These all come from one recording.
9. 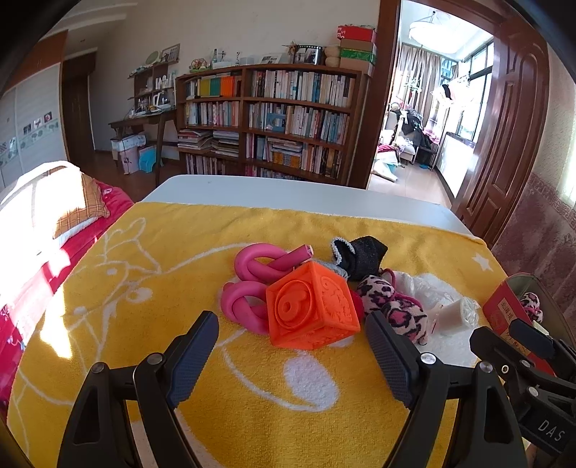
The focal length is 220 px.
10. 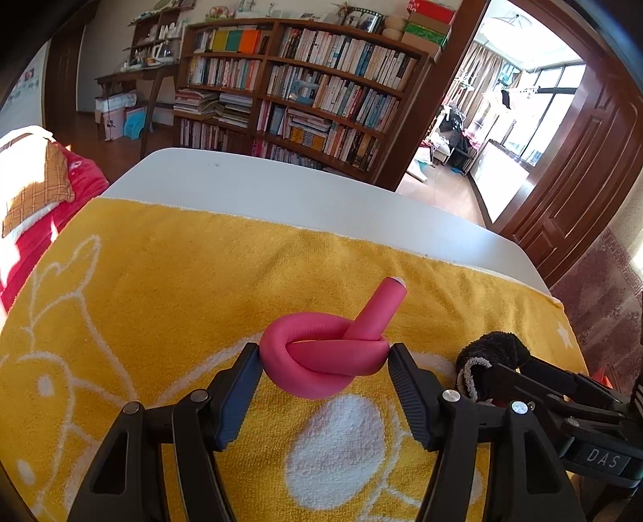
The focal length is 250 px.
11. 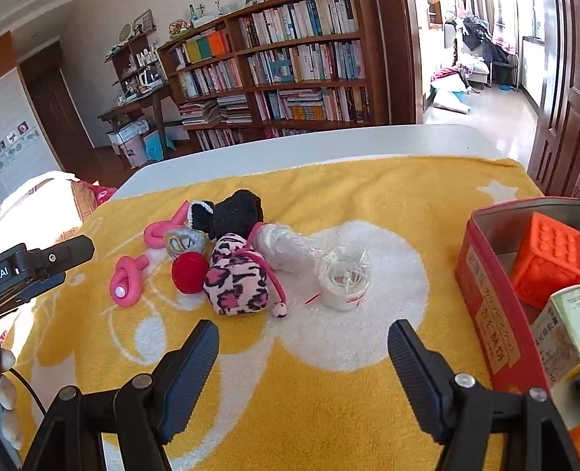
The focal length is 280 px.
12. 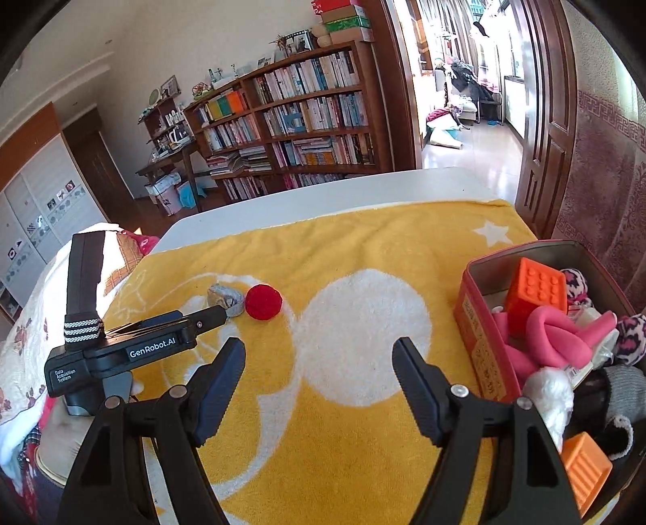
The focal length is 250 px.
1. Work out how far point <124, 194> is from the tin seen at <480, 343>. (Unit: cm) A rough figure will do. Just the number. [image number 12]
558
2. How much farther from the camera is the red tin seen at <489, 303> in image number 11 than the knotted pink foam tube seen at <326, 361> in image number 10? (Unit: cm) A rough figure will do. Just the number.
4
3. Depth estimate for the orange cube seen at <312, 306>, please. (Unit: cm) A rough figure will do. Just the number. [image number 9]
15
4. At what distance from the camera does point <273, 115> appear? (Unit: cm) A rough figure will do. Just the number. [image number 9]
135
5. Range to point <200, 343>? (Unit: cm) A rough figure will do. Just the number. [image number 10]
13
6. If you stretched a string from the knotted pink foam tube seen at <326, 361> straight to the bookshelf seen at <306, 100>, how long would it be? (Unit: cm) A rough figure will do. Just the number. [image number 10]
144
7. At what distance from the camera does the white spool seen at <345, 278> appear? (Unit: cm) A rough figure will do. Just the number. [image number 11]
18
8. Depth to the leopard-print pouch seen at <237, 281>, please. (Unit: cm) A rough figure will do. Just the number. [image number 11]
21
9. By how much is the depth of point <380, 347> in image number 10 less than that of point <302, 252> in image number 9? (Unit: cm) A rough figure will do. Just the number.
11
